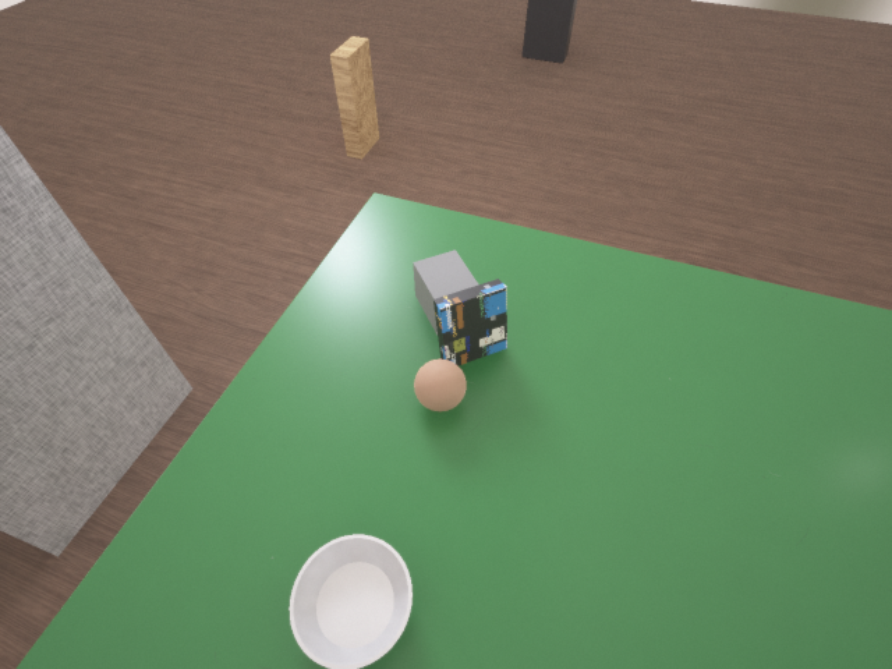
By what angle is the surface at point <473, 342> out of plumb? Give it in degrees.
13
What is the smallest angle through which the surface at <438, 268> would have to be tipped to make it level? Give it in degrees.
0
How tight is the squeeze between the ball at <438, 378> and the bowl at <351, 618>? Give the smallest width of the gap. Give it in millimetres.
142
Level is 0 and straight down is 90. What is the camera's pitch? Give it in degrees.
51
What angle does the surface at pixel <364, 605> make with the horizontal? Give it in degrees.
0
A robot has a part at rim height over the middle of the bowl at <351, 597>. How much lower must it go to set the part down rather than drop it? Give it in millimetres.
23
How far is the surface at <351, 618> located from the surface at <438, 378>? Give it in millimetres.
228
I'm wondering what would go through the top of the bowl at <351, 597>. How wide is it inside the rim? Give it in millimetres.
94
